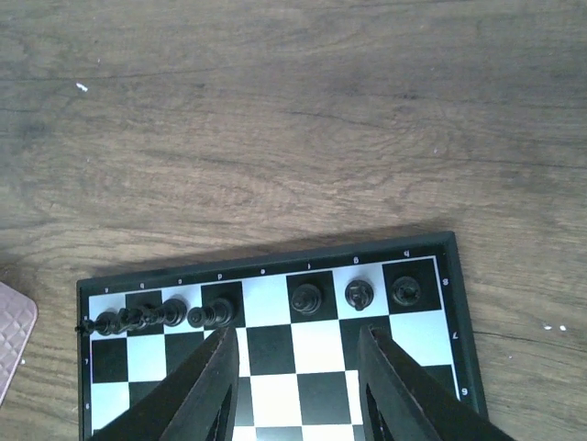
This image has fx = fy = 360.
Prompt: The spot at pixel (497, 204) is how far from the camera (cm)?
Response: 23.1

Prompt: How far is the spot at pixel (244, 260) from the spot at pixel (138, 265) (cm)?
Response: 9.9

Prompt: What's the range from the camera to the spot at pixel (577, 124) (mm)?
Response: 226

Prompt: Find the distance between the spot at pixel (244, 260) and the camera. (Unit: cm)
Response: 25.2

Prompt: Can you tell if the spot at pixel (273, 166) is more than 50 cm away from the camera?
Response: no

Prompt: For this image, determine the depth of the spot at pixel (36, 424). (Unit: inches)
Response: 11.4

